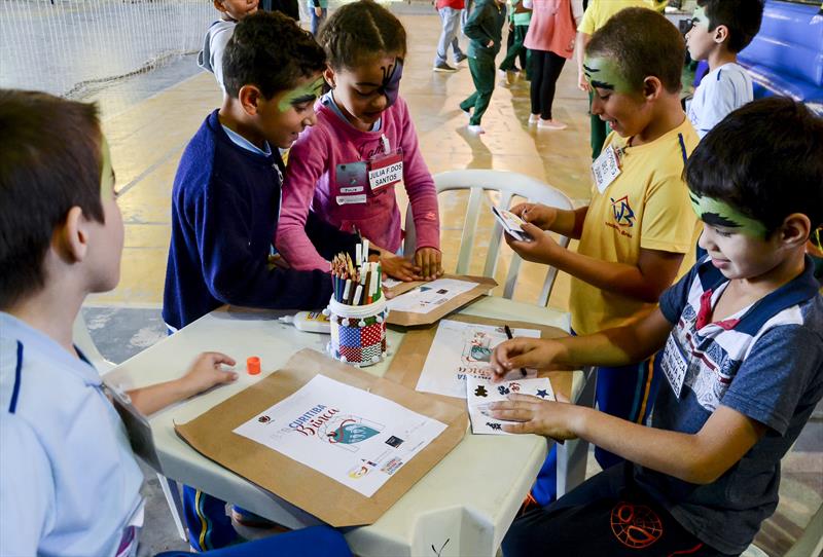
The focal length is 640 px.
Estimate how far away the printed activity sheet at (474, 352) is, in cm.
122.3
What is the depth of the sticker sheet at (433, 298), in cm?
143.1
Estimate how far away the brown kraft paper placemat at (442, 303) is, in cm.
136.9
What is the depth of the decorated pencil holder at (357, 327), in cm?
115.3
